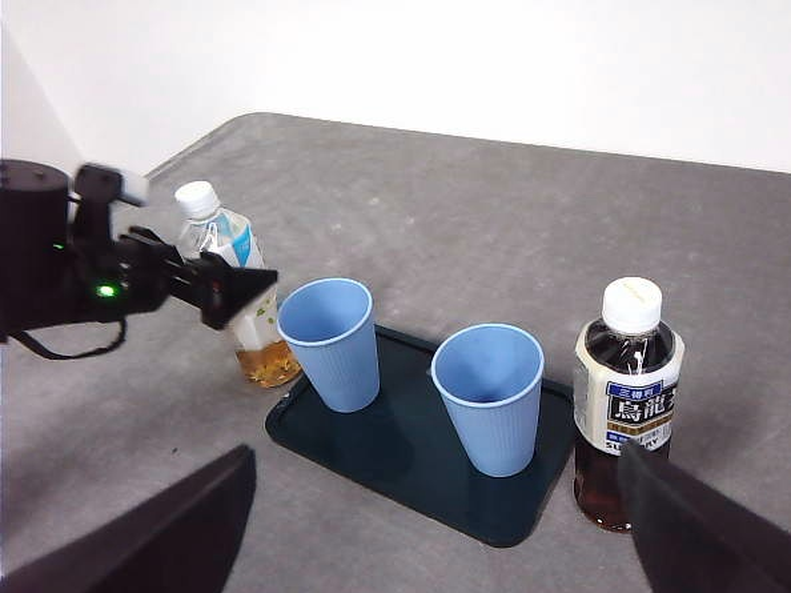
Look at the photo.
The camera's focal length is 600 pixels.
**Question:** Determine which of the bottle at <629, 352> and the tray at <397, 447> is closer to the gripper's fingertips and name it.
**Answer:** the bottle

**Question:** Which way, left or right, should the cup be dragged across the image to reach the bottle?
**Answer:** right

